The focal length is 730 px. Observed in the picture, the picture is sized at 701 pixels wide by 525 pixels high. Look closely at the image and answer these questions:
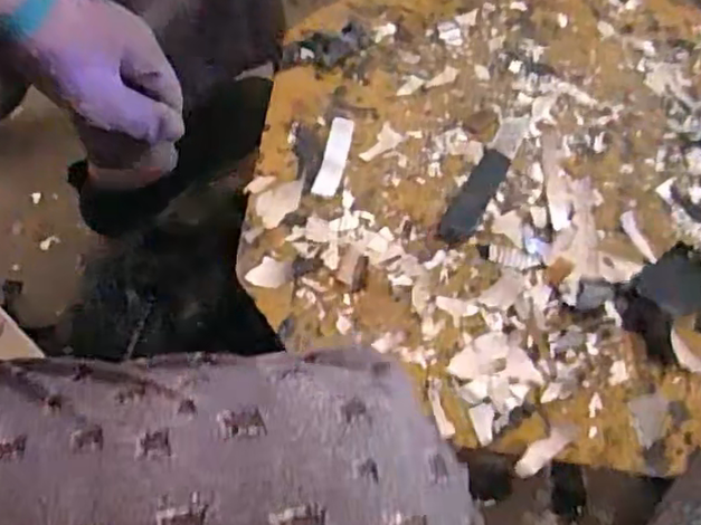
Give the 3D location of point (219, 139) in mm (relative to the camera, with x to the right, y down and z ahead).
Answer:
(-138, -131, 770)

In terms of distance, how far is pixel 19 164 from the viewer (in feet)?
2.523

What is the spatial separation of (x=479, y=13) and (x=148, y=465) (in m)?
0.428

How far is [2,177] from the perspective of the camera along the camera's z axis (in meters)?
0.768

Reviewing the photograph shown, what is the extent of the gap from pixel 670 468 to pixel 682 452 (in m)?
0.012

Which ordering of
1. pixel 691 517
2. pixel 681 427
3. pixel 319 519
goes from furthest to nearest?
pixel 691 517 > pixel 681 427 > pixel 319 519

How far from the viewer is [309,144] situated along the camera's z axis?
0.500m

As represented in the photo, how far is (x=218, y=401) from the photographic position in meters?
0.247

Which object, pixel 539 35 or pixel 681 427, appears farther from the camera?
pixel 539 35

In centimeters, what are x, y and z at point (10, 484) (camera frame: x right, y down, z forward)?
(-10.9, 7.1, 23.4)

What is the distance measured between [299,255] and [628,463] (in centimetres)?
23.6

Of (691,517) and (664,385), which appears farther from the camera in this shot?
(691,517)

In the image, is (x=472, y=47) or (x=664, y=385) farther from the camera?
(x=472, y=47)

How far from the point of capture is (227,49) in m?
0.641

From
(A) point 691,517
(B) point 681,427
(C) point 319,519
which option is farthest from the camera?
(A) point 691,517

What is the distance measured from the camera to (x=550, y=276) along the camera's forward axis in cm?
46.2

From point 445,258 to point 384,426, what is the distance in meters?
0.240

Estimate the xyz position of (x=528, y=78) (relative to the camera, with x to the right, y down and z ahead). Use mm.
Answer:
(127, -131, 518)

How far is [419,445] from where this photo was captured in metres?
0.249

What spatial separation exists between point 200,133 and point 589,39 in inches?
16.12

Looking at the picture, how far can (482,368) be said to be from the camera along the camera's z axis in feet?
1.452

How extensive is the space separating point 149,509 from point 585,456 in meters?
0.289

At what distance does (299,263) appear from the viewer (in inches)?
18.48
